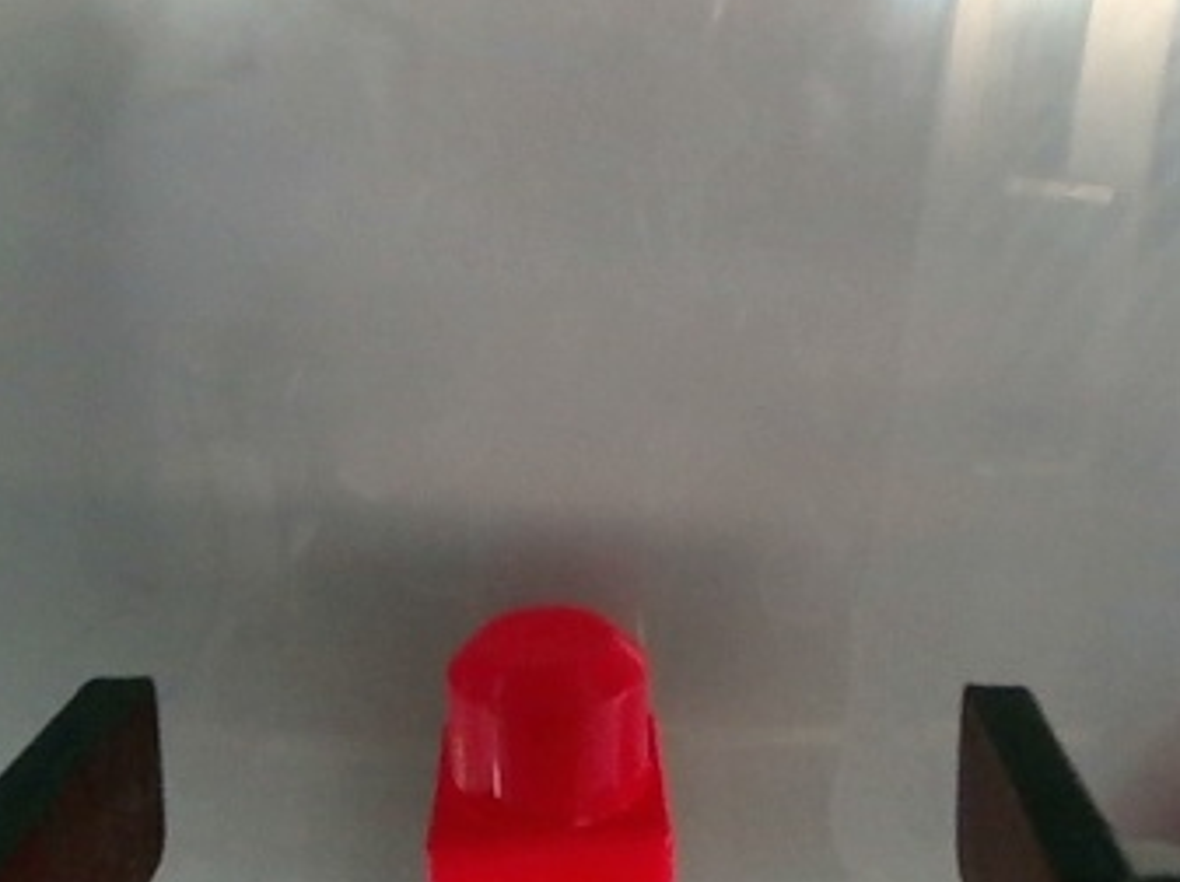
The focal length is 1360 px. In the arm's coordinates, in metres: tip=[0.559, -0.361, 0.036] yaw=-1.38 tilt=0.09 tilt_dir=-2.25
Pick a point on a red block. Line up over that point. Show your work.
Red block: at (554, 873)
Going straight down, the gripper lands at: (559, 731)
Gap right in the image ~ -0.001 m
Gap up in the image ~ -0.015 m
Image right, in the arm's axes = (cos(yaw), sin(yaw)) = (cos(-1.38), sin(-1.38)) = (0.190, -0.982)
Image up, in the arm's axes = (-sin(yaw), cos(yaw)) = (0.982, 0.190)
Move = gap right * image right + gap up * image up = -0.001 * (0.190, -0.982) + (-0.015) * (0.982, 0.190) = (-0.015, -0.002) m
New position = tip + move = (0.559, -0.361) + (-0.015, -0.002) = (0.544, -0.363) m
Length of the move = sqrt((-0.015)**2 + (-0.002)**2) = 0.015 m
Lined up already (within 0.02 m)? 0.015 < 0.02, so yes
